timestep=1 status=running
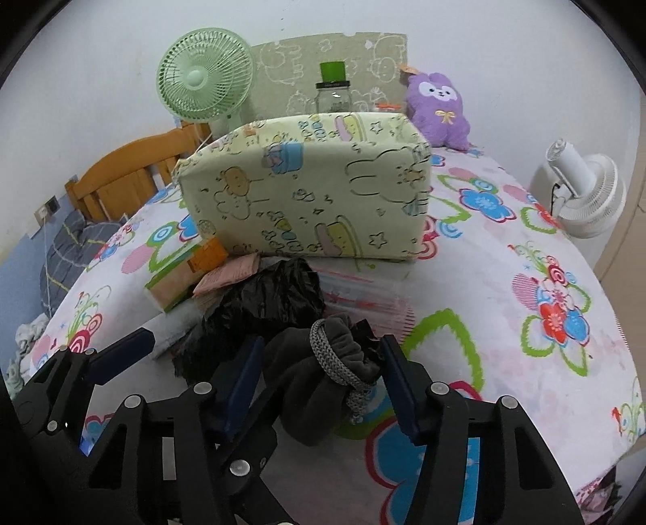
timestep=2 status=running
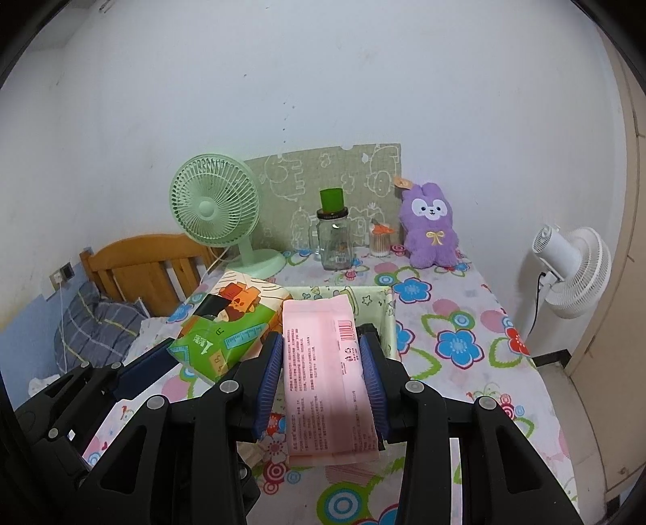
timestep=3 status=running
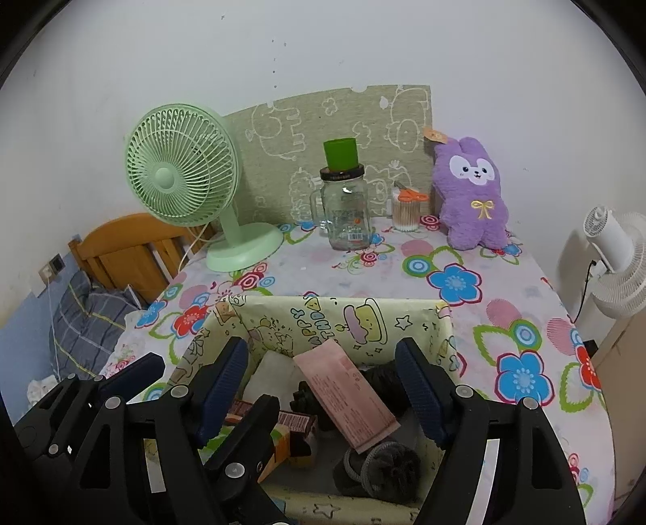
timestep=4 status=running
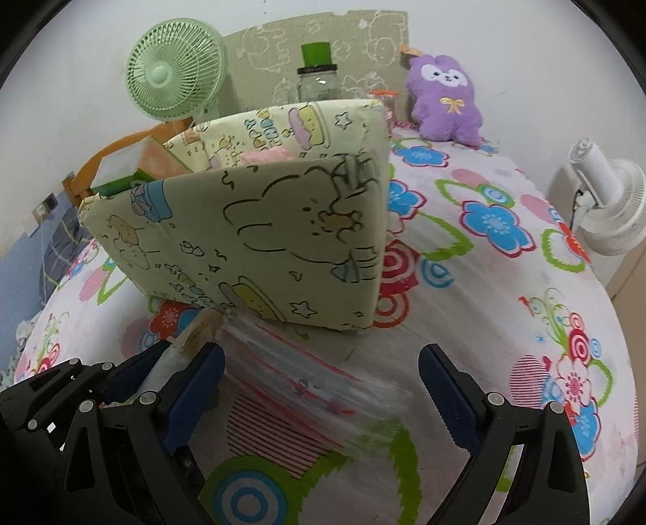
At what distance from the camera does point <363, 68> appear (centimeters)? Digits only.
38.7
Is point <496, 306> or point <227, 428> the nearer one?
point <227, 428>
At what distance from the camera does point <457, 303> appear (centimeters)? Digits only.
13.9
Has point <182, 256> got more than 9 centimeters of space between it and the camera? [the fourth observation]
yes
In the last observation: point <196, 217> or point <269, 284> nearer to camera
point <196, 217>
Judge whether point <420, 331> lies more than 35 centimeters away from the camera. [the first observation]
no
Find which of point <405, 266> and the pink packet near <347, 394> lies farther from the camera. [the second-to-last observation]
point <405, 266>
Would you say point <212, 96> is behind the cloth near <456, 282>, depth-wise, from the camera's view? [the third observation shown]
yes
